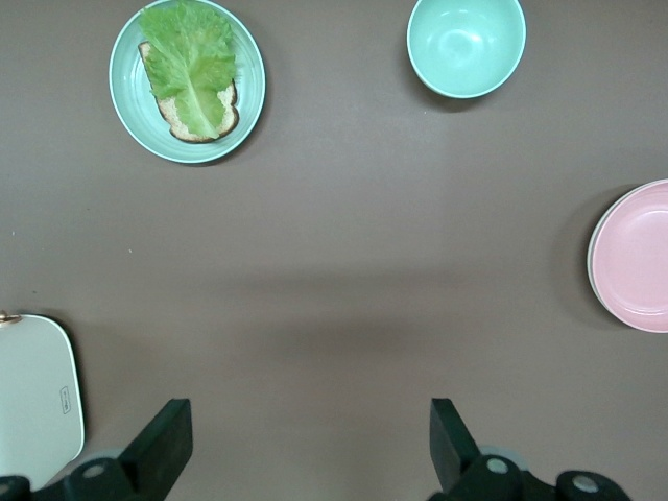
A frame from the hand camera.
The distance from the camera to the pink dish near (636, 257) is 53.0 cm.
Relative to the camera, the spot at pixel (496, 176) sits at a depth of 53.2 cm.
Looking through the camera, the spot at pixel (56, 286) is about 57.9 cm away.
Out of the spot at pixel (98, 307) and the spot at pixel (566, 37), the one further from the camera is the spot at pixel (98, 307).
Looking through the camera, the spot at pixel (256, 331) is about 57.7 cm away.
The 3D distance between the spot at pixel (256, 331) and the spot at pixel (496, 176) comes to 39.1 cm.
